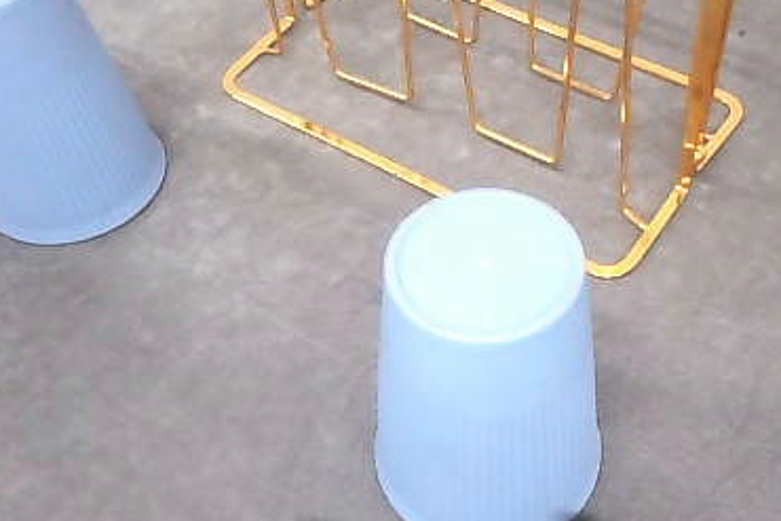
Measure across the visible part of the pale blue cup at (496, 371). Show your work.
Physical span ≈ 6.5 cm
Edge pixels: (378, 371), (594, 371)
Apparent span = 594 - 378 = 216 px
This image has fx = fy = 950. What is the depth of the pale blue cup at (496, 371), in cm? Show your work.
Distance from the camera = focal length * physical span / apparent span = 950 * 6.5 / 216 = 28.6 cm
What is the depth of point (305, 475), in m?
0.346
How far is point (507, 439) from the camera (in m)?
0.280
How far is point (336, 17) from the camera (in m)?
0.502
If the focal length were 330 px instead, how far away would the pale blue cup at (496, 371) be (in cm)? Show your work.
Distance from the camera = focal length * physical span / apparent span = 330 * 6.5 / 216 = 9.9 cm
